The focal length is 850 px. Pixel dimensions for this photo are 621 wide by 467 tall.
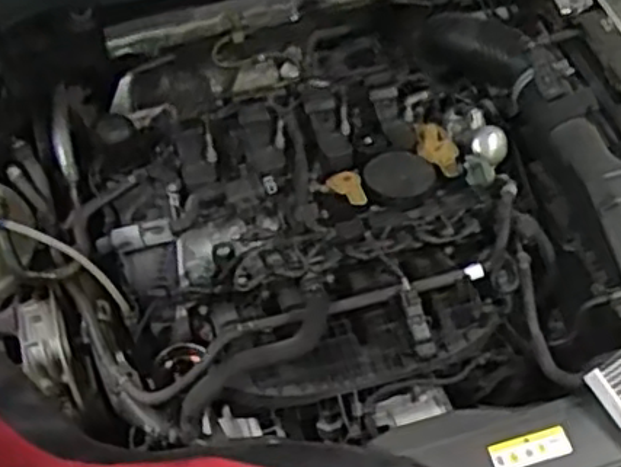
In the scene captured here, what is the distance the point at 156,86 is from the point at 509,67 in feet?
1.572

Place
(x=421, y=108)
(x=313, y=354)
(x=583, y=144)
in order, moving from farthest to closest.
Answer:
(x=421, y=108) > (x=583, y=144) > (x=313, y=354)

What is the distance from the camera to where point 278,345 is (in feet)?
2.933

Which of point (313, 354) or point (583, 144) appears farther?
point (583, 144)

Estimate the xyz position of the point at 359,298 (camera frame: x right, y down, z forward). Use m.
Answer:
(0.056, 0.074, 0.957)

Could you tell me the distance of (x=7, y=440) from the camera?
85.9cm

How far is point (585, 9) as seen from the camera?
1.186 metres

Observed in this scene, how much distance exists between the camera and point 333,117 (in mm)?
1063

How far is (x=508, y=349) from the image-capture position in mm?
1044

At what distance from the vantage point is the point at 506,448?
0.843 meters

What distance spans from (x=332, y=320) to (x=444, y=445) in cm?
18.6

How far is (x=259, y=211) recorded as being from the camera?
0.976 meters

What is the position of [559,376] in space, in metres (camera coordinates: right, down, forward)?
(0.285, 0.163, 0.948)

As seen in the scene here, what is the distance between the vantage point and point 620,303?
3.112ft

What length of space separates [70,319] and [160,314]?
10.1 centimetres

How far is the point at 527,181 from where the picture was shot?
42.71 inches

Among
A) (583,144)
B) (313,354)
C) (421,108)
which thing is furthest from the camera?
(421,108)

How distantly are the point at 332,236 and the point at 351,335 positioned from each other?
0.370ft

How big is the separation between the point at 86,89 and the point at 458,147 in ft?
1.669

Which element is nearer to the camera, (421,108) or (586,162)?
(586,162)

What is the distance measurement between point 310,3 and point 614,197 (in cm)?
44.8

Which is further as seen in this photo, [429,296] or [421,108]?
[421,108]

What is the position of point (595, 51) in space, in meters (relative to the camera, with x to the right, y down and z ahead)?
(0.374, -0.237, 1.121)
